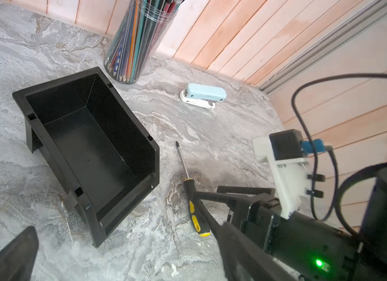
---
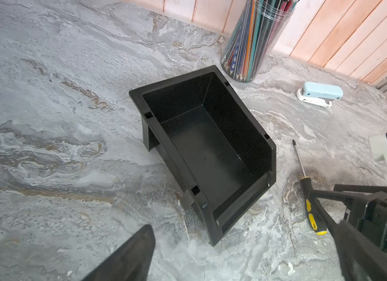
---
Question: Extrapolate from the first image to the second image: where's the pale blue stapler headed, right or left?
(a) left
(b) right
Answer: (b) right

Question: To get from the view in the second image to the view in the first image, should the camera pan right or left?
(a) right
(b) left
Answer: (a) right

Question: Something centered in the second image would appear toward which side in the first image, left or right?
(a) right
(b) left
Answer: (b) left

